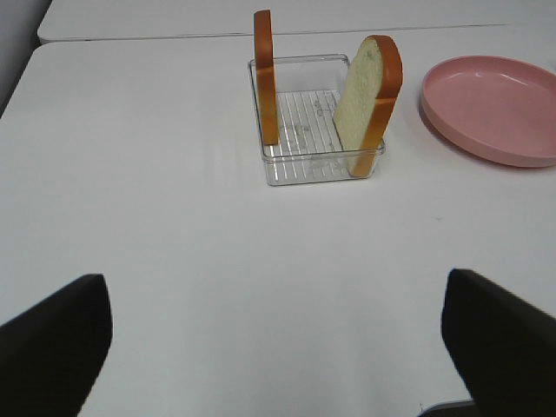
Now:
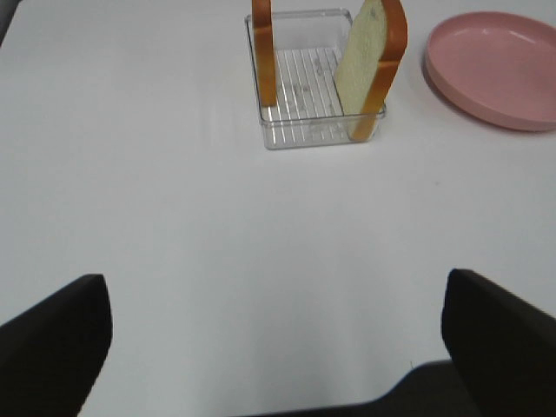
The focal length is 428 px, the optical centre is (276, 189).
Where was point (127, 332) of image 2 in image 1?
[124, 369]
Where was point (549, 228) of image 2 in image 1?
[554, 262]
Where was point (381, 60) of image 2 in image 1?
[378, 97]
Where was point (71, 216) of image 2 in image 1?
[72, 251]
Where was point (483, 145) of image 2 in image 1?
[482, 181]
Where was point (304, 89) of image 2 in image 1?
[305, 129]
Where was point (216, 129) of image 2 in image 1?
[219, 167]
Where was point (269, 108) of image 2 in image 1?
[271, 146]
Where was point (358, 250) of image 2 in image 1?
[361, 285]
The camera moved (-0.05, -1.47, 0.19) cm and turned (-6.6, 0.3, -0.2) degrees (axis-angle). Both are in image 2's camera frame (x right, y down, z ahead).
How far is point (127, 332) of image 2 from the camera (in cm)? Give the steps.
In image 1: (124, 369)
Lens distortion: small
With the camera's turn undone = (124, 369) rotated by (6.6, -0.3, 0.2) degrees = (127, 313)
Parallax in y = 313 − 332 = -19 px
Pixels from centre = 313 − 189 = 124 px
Depth = (focal length × move down − pixels from centre × move ahead) / parallax = (428 × (-1.47) − 124 × 0.19) / (-19) = (-629.16 − 23.56) / (-19) = -652.72 / (-19) = 34.4 cm
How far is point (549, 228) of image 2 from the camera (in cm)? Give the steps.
In image 1: (554, 262)
Lens distortion: small
With the camera's turn undone = (554, 262) rotated by (6.6, -0.3, 0.2) degrees = (547, 213)
Parallax in y = 213 − 228 = -15 px
Pixels from centre = 213 − 189 = 24 px
Depth = (focal length × move down − pixels from centre × move ahead) / parallax = (428 × (-1.47) − 24 × 0.19) / (-15) = (-629.16 − 4.56) / (-15) = -633.72 / (-15) = 42.2 cm
